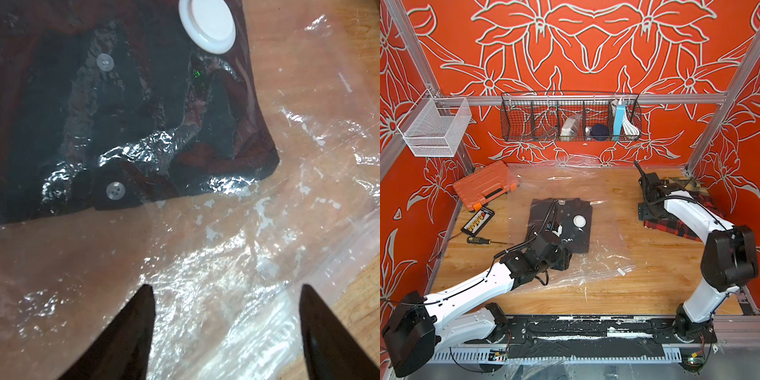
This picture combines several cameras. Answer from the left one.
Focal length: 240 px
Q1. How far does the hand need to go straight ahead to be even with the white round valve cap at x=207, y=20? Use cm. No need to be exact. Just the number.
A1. 15

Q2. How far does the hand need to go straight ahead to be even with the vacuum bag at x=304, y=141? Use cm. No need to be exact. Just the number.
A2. 17

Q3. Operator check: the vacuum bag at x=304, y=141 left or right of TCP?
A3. right

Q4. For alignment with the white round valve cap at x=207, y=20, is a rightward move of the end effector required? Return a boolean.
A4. false

